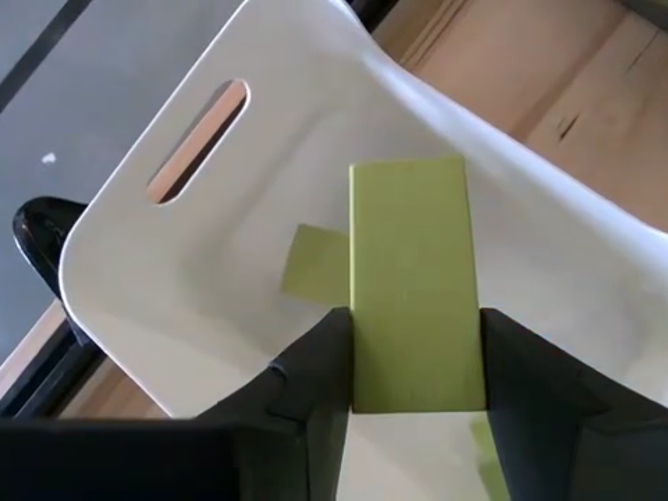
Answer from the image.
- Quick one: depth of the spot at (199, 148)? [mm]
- That's 221 millimetres.
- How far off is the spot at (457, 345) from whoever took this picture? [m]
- 0.093 metres from the camera.
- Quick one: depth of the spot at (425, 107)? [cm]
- Its depth is about 17.4 centimetres.
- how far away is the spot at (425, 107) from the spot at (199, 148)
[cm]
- 11.0 centimetres
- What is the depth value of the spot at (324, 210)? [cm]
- That's 21.8 centimetres.
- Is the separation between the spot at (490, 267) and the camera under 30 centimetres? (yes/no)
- yes
